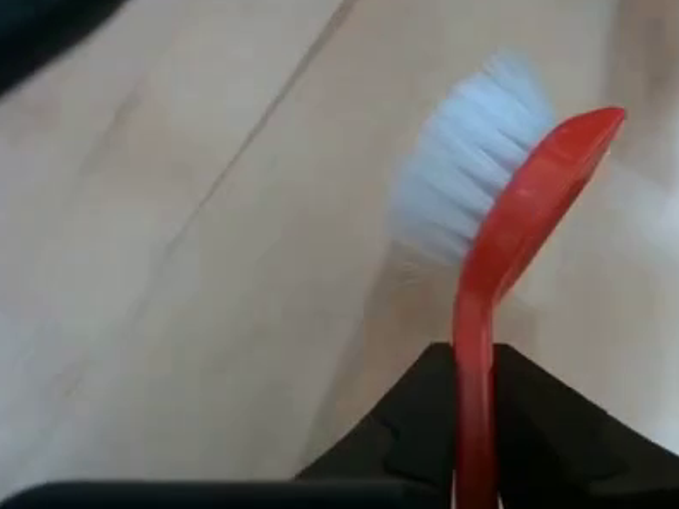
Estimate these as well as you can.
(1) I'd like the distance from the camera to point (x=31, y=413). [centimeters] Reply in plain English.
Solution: From the viewpoint of this photo, point (x=31, y=413) is 10.4 cm away.
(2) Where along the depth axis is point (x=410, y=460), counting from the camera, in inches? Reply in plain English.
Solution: Measured from the camera, point (x=410, y=460) is 2.4 in away.
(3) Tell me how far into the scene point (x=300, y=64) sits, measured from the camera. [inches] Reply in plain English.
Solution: Relative to the camera, point (x=300, y=64) sits at a depth of 6.2 in.
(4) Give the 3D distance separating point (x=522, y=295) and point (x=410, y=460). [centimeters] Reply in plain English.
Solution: Point (x=522, y=295) and point (x=410, y=460) sit about 9.5 cm from each other.
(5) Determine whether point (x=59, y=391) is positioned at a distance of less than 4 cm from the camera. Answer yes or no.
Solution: no
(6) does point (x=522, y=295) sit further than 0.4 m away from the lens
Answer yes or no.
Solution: no
